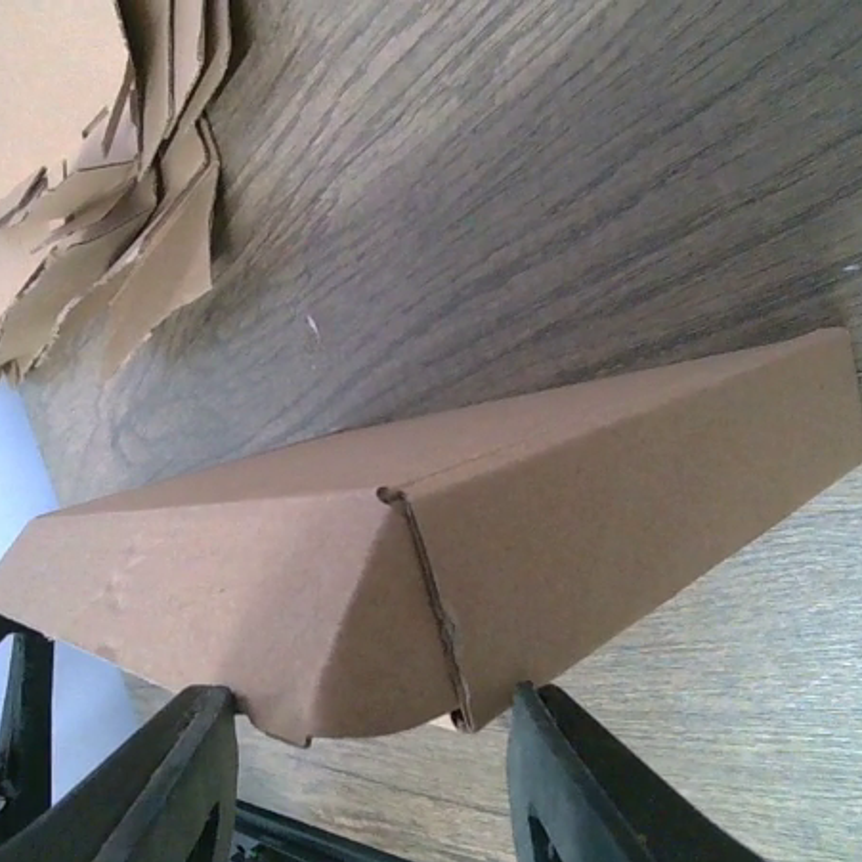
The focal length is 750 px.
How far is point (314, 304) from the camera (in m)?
0.31
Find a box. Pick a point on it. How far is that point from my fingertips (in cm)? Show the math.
Where the fingertips would meet: pixel (373, 727), depth ≈ 9.5 cm
Box: pixel (371, 581), depth ≈ 8.6 cm
Forward = object depth − fingertip depth = 8.6 − 9.5 = -0.9 cm
Right of the fingertips ≈ 0.0 cm
Down from the fingertips ≈ -2.0 cm
Distance = √(forward² + right² + down²) = √((-0.9)² + 0.0² + (-2.0)²) = 2.2 cm
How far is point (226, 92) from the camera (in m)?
0.32
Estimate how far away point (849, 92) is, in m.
0.15
